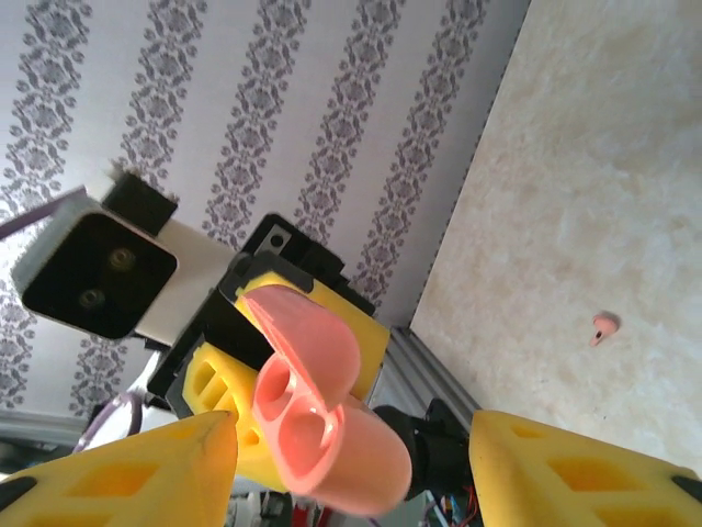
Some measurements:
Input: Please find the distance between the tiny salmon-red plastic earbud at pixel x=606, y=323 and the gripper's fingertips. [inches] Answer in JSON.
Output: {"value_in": 14.5}
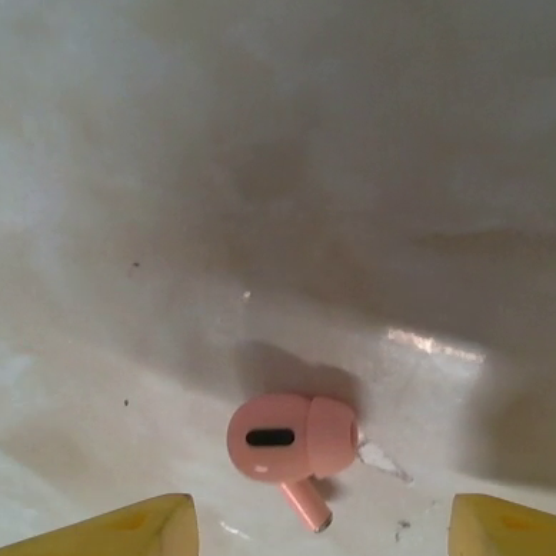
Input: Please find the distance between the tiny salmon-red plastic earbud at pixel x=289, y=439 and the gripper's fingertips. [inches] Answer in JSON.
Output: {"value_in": 0.6}
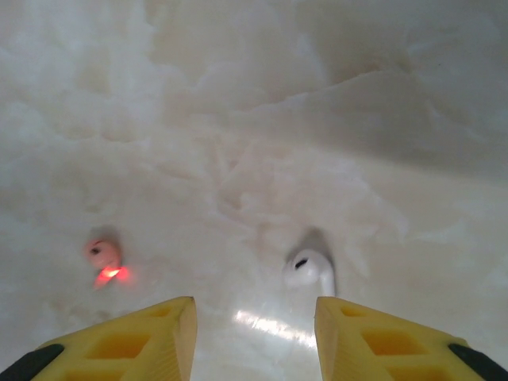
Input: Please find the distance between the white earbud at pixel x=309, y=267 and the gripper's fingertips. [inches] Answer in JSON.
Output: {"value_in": 2.7}
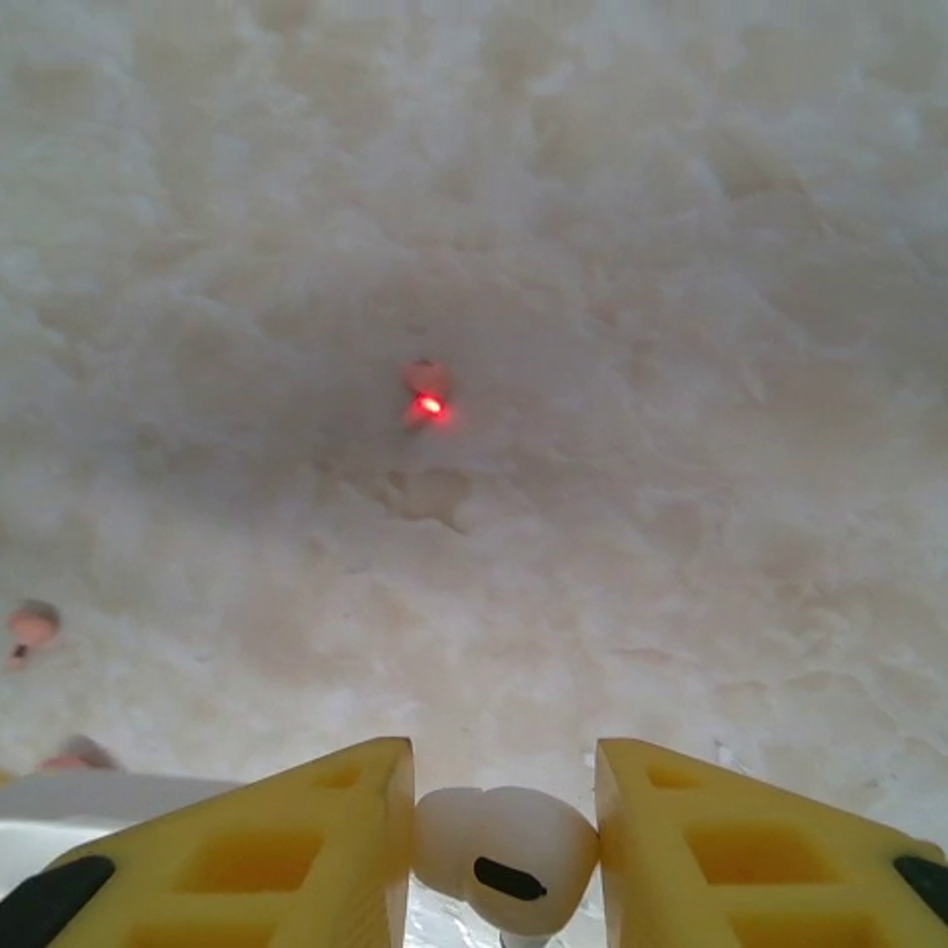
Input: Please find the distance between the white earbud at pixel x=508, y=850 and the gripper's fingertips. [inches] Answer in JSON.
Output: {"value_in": 0.3}
